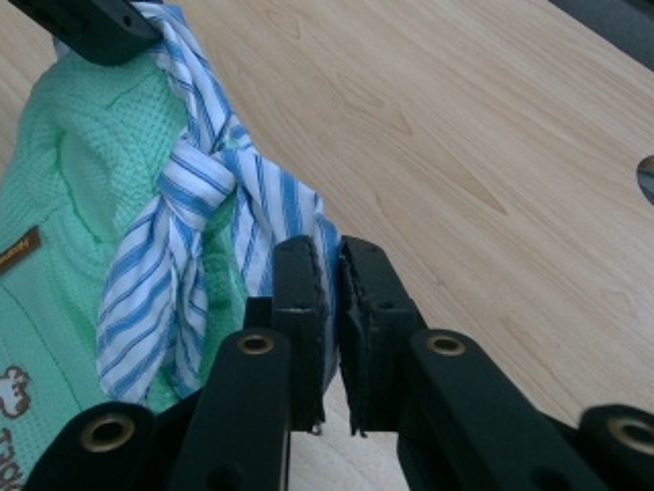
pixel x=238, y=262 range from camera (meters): 0.099
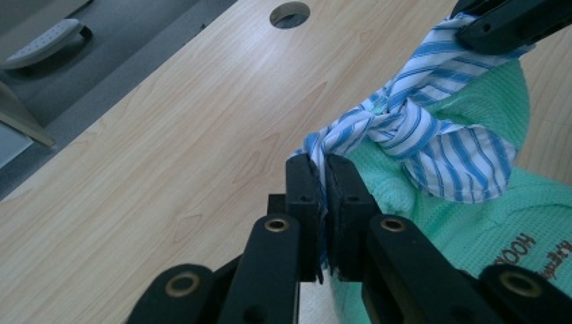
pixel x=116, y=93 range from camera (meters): 1.156
